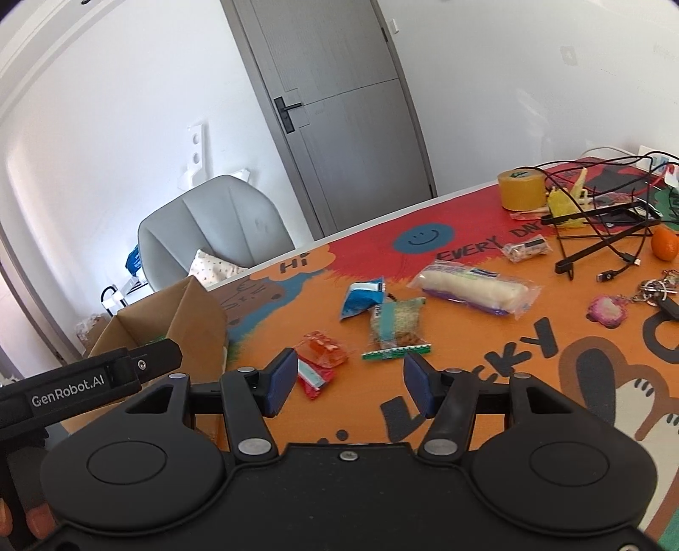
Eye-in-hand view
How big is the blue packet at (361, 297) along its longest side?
Around 5 cm, longest side.
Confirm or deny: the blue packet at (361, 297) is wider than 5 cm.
No.
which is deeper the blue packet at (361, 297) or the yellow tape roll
It would be the yellow tape roll.
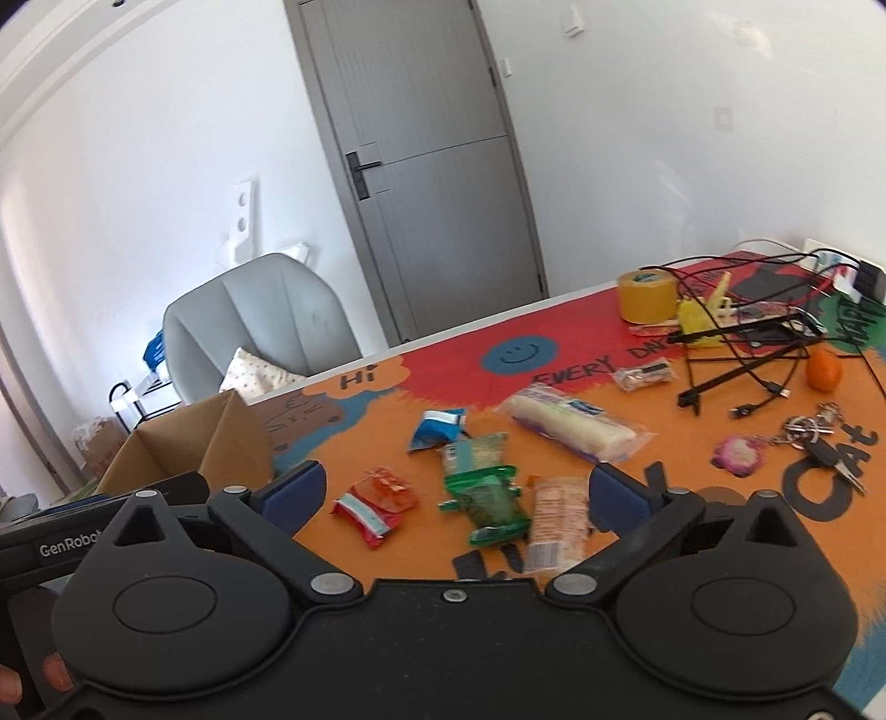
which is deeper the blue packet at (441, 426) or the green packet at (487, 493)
It would be the blue packet.
